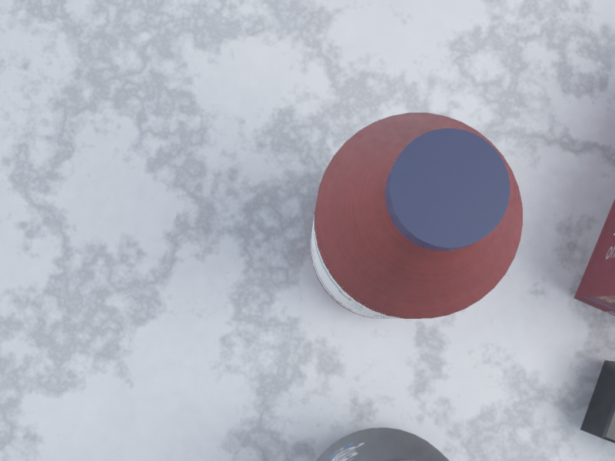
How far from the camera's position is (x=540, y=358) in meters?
0.44

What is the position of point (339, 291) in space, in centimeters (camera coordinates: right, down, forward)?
(1.1, 2.2, 34.4)

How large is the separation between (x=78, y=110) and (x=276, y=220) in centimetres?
10.6

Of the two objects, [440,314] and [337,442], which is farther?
[337,442]

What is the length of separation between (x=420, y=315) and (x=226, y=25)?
0.21m

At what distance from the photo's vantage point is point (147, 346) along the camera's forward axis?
44.0 centimetres

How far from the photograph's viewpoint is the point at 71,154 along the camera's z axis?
448 millimetres

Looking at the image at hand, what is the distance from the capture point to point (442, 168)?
240mm

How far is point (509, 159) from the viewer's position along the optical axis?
44.9 centimetres

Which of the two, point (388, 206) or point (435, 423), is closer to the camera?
point (388, 206)

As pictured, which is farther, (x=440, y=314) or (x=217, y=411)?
(x=217, y=411)

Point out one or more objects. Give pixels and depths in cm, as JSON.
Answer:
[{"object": "bottle", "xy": [427, 208], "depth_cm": 23.9}]

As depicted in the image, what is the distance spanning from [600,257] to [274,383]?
0.16 m

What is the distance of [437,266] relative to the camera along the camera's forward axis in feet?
0.89

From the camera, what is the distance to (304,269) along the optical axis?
44.4 centimetres

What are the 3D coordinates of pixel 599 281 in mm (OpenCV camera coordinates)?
(125, 22, 414)

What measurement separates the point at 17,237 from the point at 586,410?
0.893 feet

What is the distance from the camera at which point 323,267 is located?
0.34m
